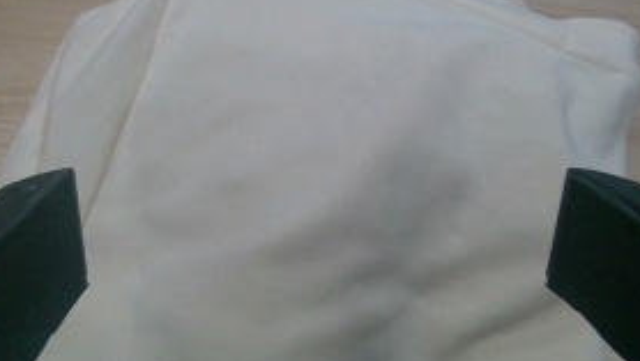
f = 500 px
farther object (the spot at pixel column 549, row 5 | the spot at pixel column 404, row 281): the spot at pixel column 549, row 5
the spot at pixel column 272, row 256 distance to camera: 0.14 metres
lens-to-spot at pixel column 222, row 10 distance: 0.18 metres
